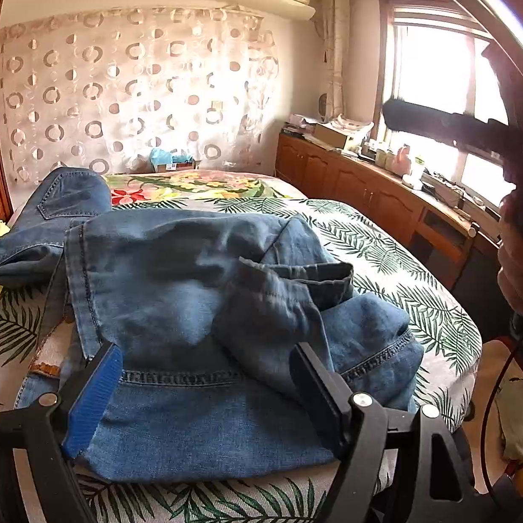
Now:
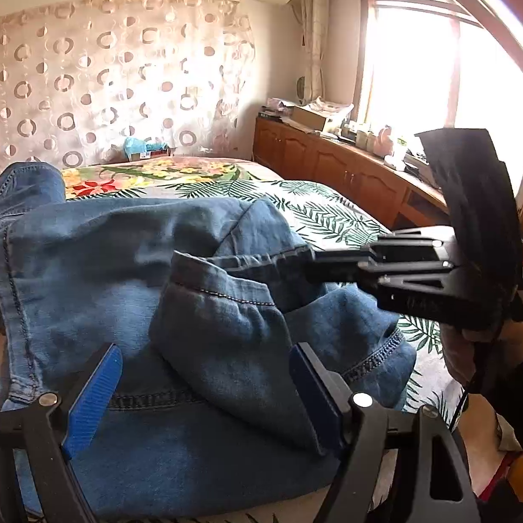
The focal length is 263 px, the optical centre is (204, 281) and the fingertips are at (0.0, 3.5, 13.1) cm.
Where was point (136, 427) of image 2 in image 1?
[199, 400]
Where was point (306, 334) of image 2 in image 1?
[335, 329]
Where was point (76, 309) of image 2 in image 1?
[143, 302]
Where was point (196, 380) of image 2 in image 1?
[250, 363]
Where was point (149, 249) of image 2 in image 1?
[208, 255]
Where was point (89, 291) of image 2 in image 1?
[155, 287]
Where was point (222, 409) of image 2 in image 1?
[271, 387]
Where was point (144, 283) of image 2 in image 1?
[201, 283]
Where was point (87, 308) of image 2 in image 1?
[154, 302]
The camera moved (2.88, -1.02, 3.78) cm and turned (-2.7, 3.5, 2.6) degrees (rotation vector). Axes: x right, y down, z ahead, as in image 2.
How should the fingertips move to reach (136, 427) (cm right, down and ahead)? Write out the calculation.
Same point in image 1: (199, 400)
Lens distortion: too large to triangulate
Depth by eye: about 12.7 cm
Right of the camera: about -3.8 cm
Down from the camera: about 8.1 cm
Offset = (right, down, depth) - fingertips = (-3.8, 8.1, 12.7) - (0.0, 3.5, 13.1) = (-3.8, 4.6, -0.4) cm
If I closed now, would that point be between the fingertips? no
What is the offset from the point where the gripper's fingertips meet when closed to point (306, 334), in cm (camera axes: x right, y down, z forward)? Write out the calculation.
Same point in image 1: (335, 329)
Lens distortion: large, but it has little effect on this depth
Without the rotation = (335, 329) rotated by (2.7, -3.5, -2.6) degrees = (316, 310)
Disparity in y = 310 - 334 = -24 px
Pixels from centre = 310 - 281 = 29 px
Depth = (focal length * move down - pixels from centre * move ahead) / disparity = (263 * (-1.02) - 29 * 3.78) / (-24) = (-268.26 - 109.62) / (-24) = -377.88 / (-24) = 15.7 cm
Right of the camera: about 6.6 cm
Down from the camera: about 3.4 cm
Offset = (right, down, depth) - fingertips = (6.6, 3.4, 15.7) - (0.0, 3.5, 13.1) = (6.6, -0.1, 2.6) cm
If I closed now, would that point be between the fingertips? no
